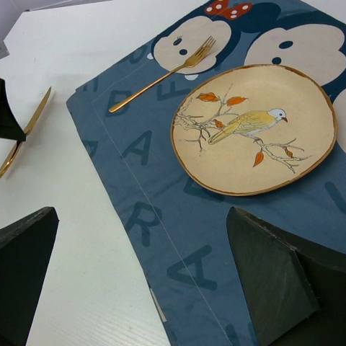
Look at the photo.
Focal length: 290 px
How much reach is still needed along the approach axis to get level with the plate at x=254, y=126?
21.2 centimeters

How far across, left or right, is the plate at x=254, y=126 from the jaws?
15.1 centimeters right

